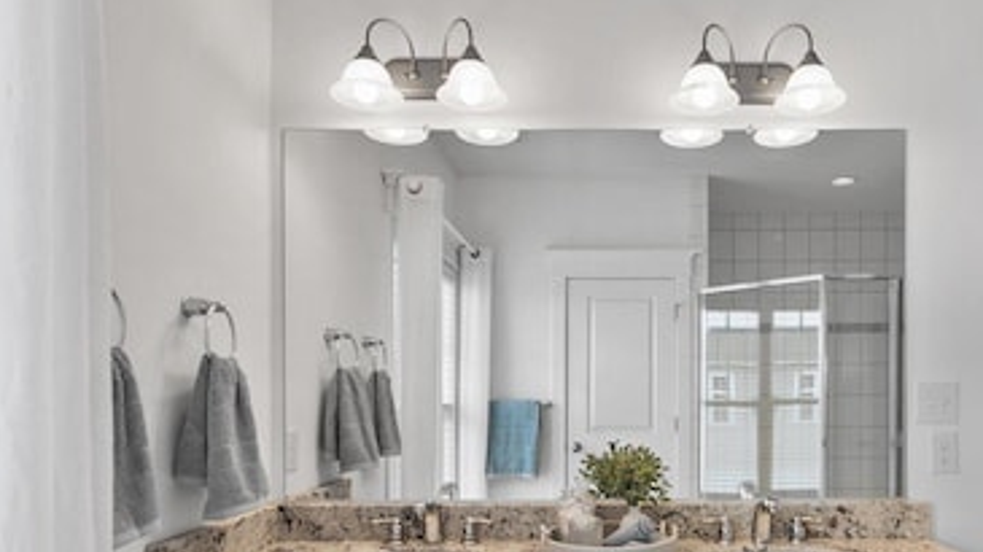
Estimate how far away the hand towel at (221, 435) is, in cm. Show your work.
Edges: (202, 355), (232, 516)
True size ≈ 34.9 cm
Apparent size = √((232 − 202)² + (516 − 355)²) = 164 px
Focal length ≈ 890 px
Depth = focal length × true size / apparent size = 890 × 34.9 / 164 = 189.4 cm
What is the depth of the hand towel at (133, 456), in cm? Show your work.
Edges: (122, 346), (126, 540)
True size ≈ 35.0 cm
Apparent size = √((126 − 122)² + (540 − 346)²) = 194 px
Depth = focal length × true size / apparent size = 890 × 35.0 / 194 = 160.6 cm
